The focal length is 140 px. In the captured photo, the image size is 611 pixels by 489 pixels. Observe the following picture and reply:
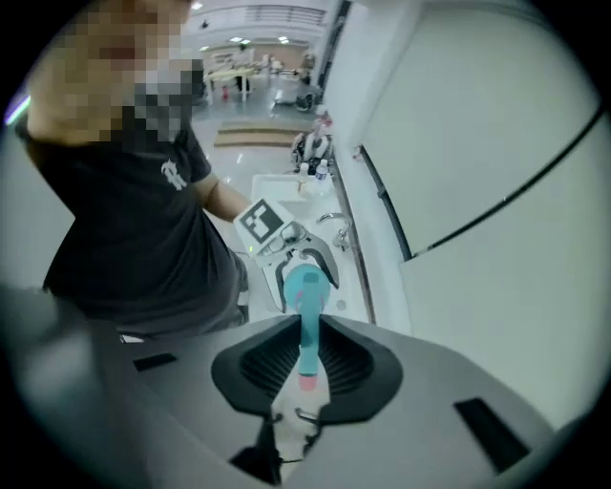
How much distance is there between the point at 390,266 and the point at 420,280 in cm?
29.6

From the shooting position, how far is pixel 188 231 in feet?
0.75

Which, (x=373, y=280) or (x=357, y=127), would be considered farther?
(x=357, y=127)

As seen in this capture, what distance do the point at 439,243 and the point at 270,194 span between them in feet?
4.05

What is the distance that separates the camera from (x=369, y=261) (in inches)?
52.63

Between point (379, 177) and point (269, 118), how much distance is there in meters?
2.38

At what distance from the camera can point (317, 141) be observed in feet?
6.33

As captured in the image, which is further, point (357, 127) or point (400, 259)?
point (357, 127)

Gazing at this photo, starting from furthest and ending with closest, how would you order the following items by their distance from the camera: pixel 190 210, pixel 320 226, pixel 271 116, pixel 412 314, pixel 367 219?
pixel 271 116 > pixel 367 219 > pixel 412 314 > pixel 320 226 > pixel 190 210

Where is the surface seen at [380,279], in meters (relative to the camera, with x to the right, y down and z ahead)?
(0.668, 0.323, 1.242)

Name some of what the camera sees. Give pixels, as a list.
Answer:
- bottle [303, 287]

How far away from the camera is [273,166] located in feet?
6.51

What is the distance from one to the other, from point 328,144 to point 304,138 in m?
0.40

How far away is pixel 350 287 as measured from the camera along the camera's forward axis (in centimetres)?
68.3

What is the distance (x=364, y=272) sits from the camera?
1.39m

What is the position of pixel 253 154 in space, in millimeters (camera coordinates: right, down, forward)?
(-890, -1461, 2023)

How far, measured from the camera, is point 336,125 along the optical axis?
2.12 metres

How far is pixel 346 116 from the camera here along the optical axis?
5.805 ft
